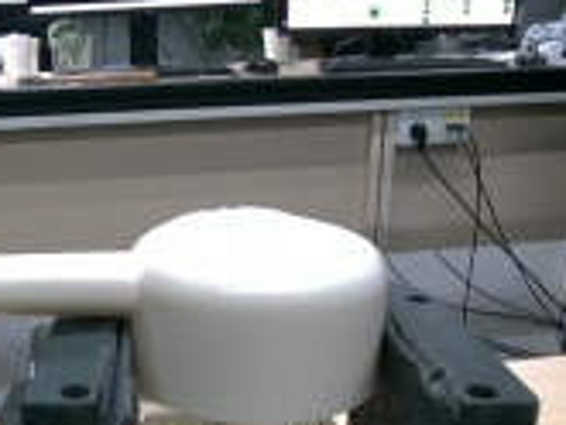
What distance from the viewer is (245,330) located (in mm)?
83

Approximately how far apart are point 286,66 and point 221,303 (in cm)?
180.6

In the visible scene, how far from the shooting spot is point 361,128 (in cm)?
167.2

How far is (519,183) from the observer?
182.3 centimetres

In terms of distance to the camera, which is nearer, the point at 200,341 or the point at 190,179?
the point at 200,341

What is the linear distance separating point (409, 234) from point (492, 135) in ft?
0.934

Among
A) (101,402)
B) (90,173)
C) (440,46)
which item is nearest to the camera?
(101,402)

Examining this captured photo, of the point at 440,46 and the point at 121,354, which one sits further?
the point at 440,46

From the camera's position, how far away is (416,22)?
6.274 ft

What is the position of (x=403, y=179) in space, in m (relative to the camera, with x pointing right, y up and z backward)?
(0.263, 0.069, -1.736)

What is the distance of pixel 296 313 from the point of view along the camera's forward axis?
83 mm

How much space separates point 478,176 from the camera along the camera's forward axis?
1779 millimetres

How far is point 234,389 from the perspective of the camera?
0.276 ft

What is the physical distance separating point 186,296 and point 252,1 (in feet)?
6.188

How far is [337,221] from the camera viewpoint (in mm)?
1730

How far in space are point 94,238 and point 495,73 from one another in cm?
85.7

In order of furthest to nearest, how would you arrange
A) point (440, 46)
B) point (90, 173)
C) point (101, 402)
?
point (440, 46) → point (90, 173) → point (101, 402)

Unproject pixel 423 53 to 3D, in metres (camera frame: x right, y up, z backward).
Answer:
(0.338, 0.389, -1.945)

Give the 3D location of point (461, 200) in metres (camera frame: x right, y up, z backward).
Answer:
(0.402, 0.023, -1.788)

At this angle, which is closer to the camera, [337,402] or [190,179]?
[337,402]

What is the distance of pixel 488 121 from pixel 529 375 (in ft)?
4.109

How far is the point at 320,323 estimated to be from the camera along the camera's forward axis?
0.085 metres

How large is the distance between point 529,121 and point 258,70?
62.3cm
